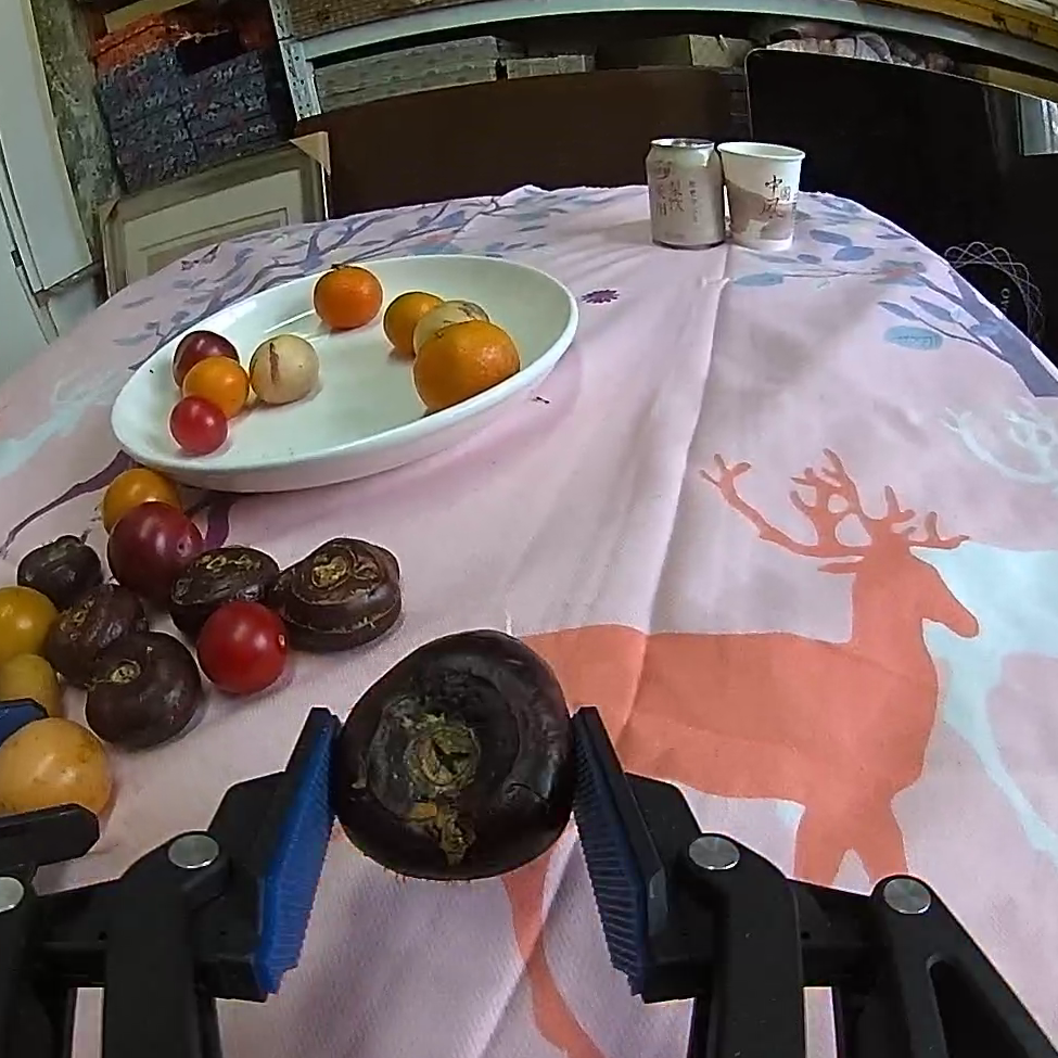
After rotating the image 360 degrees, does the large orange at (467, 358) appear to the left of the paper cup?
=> yes
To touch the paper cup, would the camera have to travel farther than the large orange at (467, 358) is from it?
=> yes
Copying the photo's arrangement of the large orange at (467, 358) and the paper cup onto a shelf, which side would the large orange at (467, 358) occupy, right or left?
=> left
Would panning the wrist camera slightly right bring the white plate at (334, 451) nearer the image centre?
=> no
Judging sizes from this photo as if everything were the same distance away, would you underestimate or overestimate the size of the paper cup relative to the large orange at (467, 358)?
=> underestimate
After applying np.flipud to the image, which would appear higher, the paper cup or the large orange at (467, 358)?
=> the large orange
